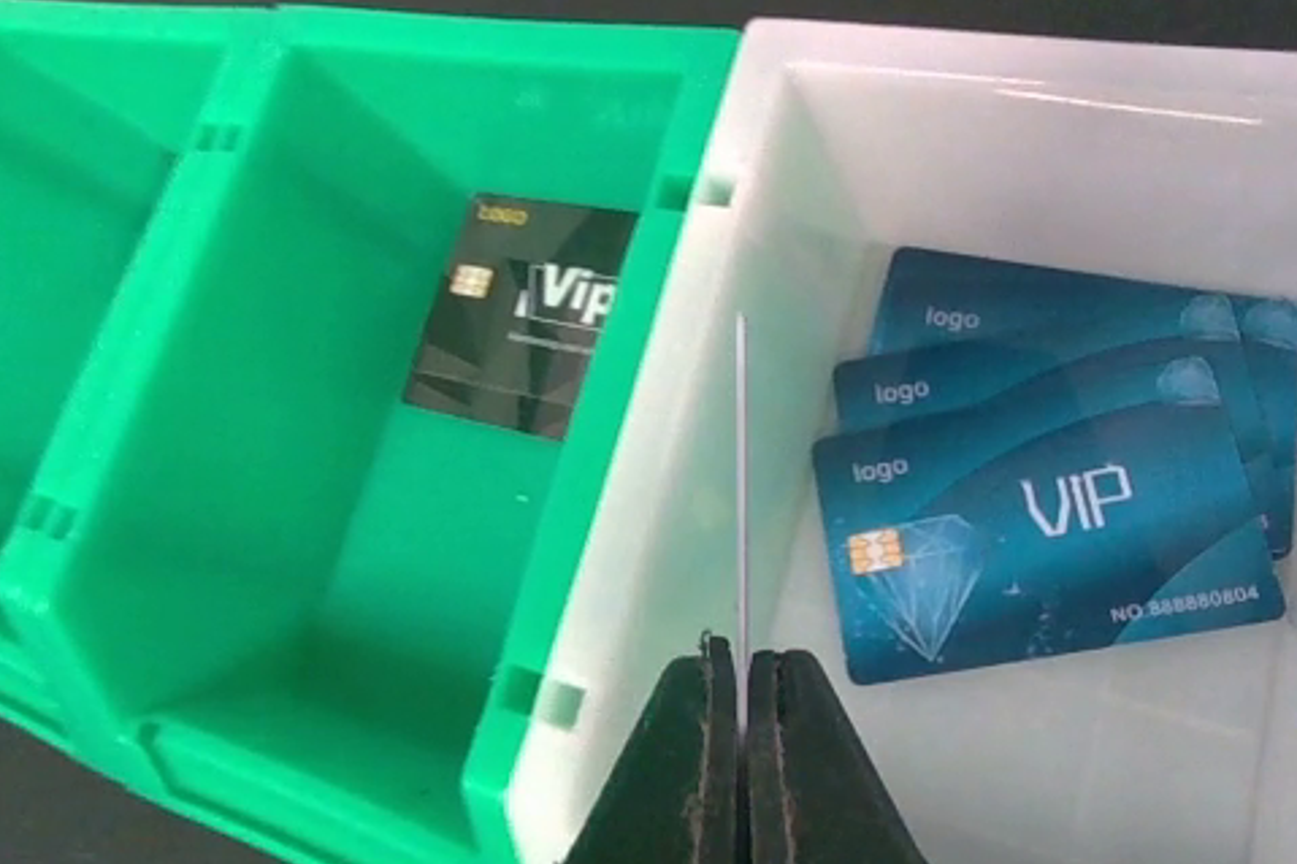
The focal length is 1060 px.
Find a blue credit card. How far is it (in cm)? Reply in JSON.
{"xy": [1084, 515], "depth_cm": 21.5}
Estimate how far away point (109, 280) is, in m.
0.338
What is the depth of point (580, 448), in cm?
18.0
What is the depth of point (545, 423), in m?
0.271
